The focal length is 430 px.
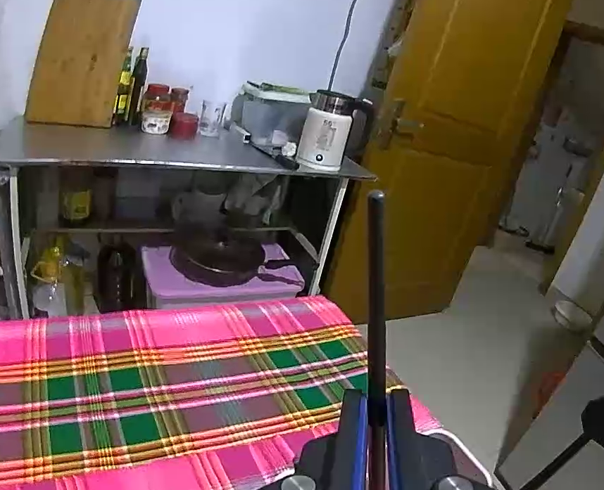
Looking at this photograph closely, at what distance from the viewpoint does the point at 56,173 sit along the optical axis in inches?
48.91

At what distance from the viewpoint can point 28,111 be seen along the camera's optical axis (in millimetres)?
1198

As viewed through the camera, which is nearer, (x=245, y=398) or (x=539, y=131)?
(x=245, y=398)

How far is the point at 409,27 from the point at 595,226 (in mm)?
2075

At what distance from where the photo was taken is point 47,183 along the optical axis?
1233 millimetres

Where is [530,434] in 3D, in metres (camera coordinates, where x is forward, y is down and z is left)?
(1.118, 0.588, -0.699)

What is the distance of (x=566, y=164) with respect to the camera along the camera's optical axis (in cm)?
343.9

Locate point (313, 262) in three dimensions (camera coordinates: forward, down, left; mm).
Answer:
(1568, 64, -42)

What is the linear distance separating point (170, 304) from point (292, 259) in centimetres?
53.8

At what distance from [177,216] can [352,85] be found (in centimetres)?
88.3

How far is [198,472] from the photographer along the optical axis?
0.36 metres

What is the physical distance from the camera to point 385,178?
5.114 ft

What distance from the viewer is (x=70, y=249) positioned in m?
1.42

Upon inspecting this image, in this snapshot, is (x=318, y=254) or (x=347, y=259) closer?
(x=318, y=254)

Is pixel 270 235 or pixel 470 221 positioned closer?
pixel 270 235

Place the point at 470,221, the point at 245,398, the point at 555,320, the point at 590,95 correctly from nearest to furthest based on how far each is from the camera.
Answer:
the point at 245,398, the point at 470,221, the point at 555,320, the point at 590,95

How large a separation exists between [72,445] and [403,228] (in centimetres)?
154.6

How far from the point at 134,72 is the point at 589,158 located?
149.37 inches

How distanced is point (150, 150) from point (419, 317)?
151.7cm

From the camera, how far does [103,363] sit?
46.1cm

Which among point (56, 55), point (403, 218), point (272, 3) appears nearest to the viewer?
point (56, 55)

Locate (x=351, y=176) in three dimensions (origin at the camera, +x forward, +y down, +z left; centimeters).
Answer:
(134.8, -21.8, -15.2)

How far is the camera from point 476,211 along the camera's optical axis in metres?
1.92
